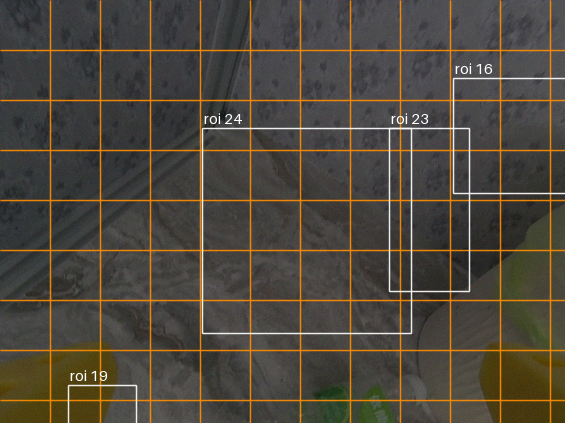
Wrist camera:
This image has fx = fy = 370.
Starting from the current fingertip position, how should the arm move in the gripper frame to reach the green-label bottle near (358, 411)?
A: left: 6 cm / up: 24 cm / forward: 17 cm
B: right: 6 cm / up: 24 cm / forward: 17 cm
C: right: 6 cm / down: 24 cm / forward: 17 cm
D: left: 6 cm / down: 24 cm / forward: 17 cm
C

